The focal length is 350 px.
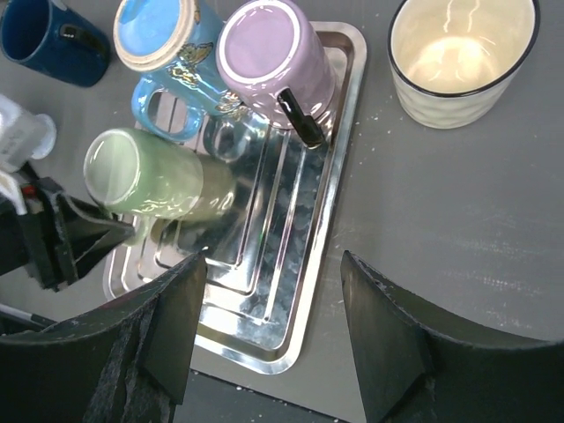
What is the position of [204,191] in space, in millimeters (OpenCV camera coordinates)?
(-87, -25, 386)

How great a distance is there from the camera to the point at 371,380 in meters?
0.103

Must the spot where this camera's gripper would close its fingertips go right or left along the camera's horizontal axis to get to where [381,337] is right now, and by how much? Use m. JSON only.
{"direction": "right", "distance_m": 0.031}

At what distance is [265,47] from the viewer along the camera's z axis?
0.272m

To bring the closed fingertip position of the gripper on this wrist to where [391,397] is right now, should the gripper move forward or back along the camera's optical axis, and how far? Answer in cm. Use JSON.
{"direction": "back", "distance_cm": 6.3}

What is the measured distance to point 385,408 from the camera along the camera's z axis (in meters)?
0.090

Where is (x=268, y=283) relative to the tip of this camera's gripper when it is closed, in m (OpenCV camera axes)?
(-0.010, 0.049, 0.201)

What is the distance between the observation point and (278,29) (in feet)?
0.881

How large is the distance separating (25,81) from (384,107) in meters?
0.533

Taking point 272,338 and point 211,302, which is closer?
point 272,338

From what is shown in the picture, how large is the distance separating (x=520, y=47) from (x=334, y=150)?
0.516 ft

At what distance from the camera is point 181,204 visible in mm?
365

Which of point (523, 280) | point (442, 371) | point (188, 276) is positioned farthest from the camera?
point (523, 280)

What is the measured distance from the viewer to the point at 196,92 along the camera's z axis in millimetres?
322

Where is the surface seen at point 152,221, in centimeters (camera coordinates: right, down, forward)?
(-15.3, 0.8, 40.8)

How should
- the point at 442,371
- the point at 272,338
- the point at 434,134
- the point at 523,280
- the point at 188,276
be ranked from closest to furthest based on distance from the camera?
1. the point at 442,371
2. the point at 188,276
3. the point at 523,280
4. the point at 434,134
5. the point at 272,338

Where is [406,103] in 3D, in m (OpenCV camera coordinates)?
(0.101, -0.090, 0.278)

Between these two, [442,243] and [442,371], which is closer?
[442,371]

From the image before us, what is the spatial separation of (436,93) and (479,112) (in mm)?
64

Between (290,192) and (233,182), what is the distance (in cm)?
6.7

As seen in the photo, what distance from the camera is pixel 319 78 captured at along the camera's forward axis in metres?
0.297

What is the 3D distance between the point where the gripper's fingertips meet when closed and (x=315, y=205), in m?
0.191

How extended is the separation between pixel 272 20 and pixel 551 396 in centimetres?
29.2

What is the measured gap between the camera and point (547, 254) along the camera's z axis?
0.874ft

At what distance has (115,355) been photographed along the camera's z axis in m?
0.066

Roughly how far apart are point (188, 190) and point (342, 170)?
0.161 m

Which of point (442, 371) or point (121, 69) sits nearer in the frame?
point (442, 371)
